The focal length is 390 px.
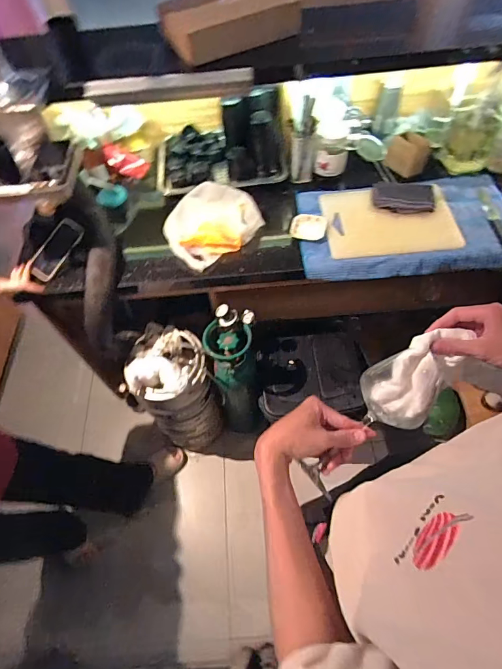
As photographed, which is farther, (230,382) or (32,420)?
(32,420)

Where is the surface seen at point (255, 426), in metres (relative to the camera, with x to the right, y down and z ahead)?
(0.018, 0.343, 1.446)

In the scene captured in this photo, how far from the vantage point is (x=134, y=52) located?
102.5 cm

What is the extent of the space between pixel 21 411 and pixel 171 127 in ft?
4.079

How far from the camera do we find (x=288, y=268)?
1.017 meters

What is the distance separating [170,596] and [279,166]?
1.413 metres

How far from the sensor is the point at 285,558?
0.417 meters

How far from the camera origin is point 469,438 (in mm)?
413

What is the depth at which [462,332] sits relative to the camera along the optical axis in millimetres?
531

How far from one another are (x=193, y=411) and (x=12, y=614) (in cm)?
104.2

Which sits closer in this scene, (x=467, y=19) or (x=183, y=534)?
(x=183, y=534)

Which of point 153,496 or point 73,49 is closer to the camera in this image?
point 73,49

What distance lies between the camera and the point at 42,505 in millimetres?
1183

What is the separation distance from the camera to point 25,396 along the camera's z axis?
160.7cm

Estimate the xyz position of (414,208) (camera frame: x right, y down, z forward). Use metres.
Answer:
(0.453, -0.348, 1.077)

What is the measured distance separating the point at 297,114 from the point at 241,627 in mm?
1570

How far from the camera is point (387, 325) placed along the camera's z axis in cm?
128.7

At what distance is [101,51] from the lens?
1022 millimetres

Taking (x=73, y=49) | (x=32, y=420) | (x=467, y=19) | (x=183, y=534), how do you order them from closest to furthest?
(x=73, y=49) → (x=183, y=534) → (x=32, y=420) → (x=467, y=19)

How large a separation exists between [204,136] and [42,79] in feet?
1.507

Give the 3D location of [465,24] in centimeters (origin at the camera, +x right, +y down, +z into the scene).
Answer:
(111.4, -161.4, 202.6)

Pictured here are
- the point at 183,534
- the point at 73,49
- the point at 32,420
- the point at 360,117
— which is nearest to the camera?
the point at 73,49

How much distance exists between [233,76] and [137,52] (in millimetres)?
305
